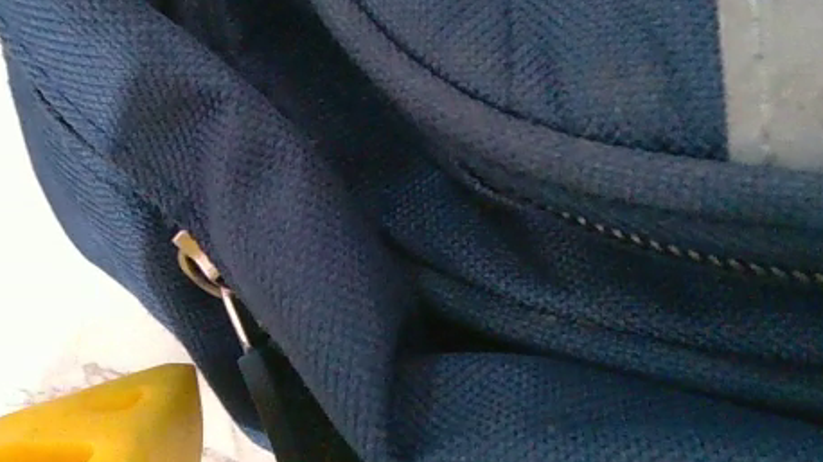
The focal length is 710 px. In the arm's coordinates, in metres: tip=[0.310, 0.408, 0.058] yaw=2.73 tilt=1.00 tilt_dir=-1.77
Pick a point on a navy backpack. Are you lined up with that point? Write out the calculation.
Navy backpack: at (480, 22)
Where the gripper would land if lowered straight down: (343, 404)
Error right in the picture ≈ 0.026 m
Error up in the picture ≈ 0.030 m
Picture right, in the arm's axes = (cos(yaw), sin(yaw)) = (cos(2.73), sin(2.73)) = (-0.916, 0.400)
Picture up, in the arm's axes = (-sin(yaw), cos(yaw)) = (-0.400, -0.916)
Move = error right × picture right + error up × picture up = 0.026 × (-0.916, 0.400) + 0.030 × (-0.400, -0.916) = (-0.036, -0.017) m
Goal = tip + move = (0.310, 0.408) + (-0.036, -0.017) = (0.274, 0.391) m
Length of the move = √((-0.036)² + (-0.017)²) = 0.040 m
Lined up (within 0.02 m)? 0.040 ≥ 0.02, so no
